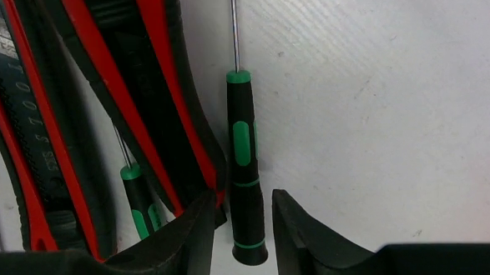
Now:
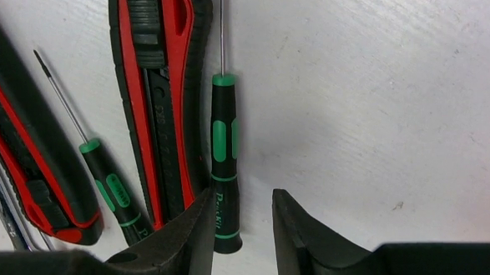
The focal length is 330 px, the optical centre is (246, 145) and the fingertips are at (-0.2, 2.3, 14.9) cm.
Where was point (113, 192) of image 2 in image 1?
[152, 222]
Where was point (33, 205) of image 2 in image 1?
[46, 238]
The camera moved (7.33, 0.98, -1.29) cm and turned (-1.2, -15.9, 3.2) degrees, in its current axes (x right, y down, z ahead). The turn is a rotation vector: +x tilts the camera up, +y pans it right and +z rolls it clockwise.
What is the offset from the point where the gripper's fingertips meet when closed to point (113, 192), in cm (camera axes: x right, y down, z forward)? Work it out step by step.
In image 1: (152, 222)
Lens distortion: small
Without the rotation = (152, 222) rotated by (1.2, 15.9, -3.2) degrees = (250, 214)
Disparity in x = 250 - 113 = 137 px
Pixels from centre = 250 - 246 = 4 px
Depth = (focal length × move right - pixels from centre × move ahead) / disparity = (330 × 7.33 - 4 × (-1.29)) / 137 = (2418.9 - (-5.16)) / 137 = 2424.06 / 137 = 17.7 cm
Right of the camera = (x - centre x) × depth / focal length = (113 - 246) × 17.7 / 330 = -7.1 cm
Down from the camera = (y - centre y) × depth / focal length = (192 - 145) × 17.7 / 330 = 2.5 cm
From the fingertips = (right, down, depth) - fingertips = (-7.1, 2.5, 17.7) - (-0.2, 2.3, 14.9) = (-6.9, 0.2, 2.8) cm
Between the fingers? no
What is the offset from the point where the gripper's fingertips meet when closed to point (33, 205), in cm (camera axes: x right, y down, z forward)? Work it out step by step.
In image 1: (46, 238)
Lens distortion: small
Without the rotation = (46, 238) rotated by (1.2, 15.9, -3.2) degrees = (161, 228)
Disparity in x = 161 - 33 = 128 px
Pixels from centre = 161 - 246 = -85 px
Depth = (focal length × move right - pixels from centre × move ahead) / disparity = (330 × 7.33 - (-85) × (-1.29)) / 128 = (2418.9 - 109.65) / 128 = 2309.25 / 128 = 18.0 cm
Right of the camera ≈ -11.8 cm
Down from the camera ≈ 3.3 cm
From the fingertips = (right, down, depth) - fingertips = (-11.8, 3.3, 18.0) - (-0.2, 2.3, 14.9) = (-11.6, 1.0, 3.1) cm
Between the fingers? no
